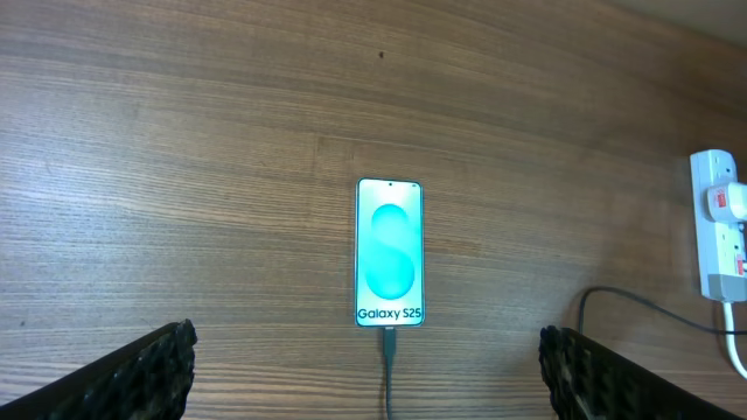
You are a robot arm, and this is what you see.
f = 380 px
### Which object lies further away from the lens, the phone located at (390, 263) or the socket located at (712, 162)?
The socket

